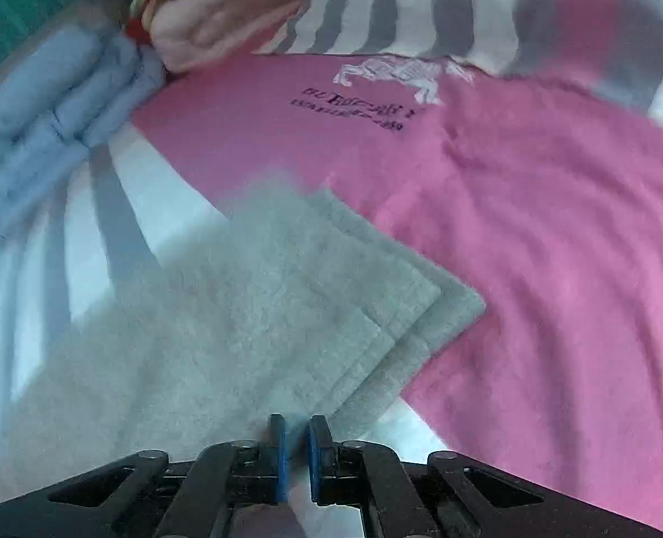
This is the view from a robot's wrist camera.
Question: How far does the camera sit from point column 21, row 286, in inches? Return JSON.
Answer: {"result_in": 18.1}

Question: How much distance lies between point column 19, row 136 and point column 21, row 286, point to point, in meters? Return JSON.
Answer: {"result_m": 0.439}

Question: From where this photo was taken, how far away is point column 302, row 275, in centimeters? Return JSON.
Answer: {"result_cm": 22.6}

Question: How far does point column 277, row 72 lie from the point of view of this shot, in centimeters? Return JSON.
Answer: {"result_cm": 50.5}

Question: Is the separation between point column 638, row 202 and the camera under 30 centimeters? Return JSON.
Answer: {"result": true}

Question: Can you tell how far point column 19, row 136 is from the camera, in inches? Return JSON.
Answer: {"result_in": 26.2}

